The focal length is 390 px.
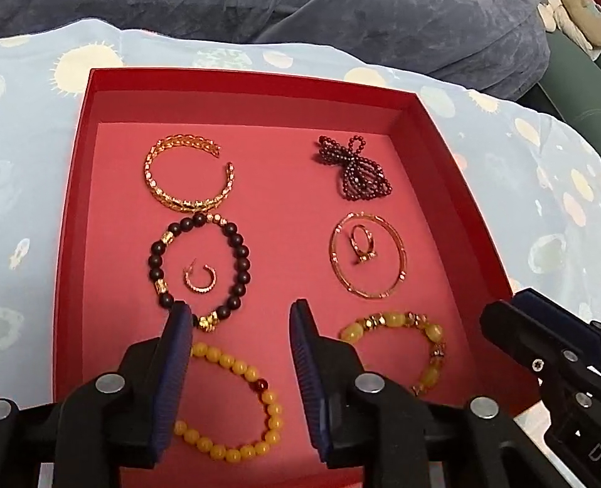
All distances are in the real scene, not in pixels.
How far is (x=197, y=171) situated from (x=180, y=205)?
3.4 cm

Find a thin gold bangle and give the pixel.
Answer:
[334,256]

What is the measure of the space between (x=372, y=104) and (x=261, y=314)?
18.0 cm

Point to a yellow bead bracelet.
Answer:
[239,404]

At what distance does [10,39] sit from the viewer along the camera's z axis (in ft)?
0.810

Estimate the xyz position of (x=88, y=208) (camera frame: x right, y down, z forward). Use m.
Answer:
(-0.124, -0.020, 0.201)

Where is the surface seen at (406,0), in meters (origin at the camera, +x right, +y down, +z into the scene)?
(0.261, -0.535, 0.724)

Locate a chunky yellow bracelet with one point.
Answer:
(402, 348)

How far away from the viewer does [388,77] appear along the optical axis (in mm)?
370

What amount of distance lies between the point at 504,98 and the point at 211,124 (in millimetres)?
1079

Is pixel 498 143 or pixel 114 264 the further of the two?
pixel 498 143

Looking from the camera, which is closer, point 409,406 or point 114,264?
point 409,406

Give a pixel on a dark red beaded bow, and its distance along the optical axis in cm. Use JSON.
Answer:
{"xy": [355, 166], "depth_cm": 27.7}

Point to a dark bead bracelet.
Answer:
[201, 267]

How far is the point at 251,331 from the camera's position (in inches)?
7.96

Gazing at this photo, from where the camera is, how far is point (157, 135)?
242 millimetres

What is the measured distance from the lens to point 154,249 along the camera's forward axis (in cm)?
19.9

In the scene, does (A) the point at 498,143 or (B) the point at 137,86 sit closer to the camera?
(B) the point at 137,86

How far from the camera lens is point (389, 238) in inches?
10.38

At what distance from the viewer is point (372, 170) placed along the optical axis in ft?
0.919

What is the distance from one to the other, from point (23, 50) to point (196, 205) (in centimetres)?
23.5

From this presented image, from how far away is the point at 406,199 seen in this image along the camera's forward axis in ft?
0.941

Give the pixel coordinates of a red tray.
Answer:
[88, 179]
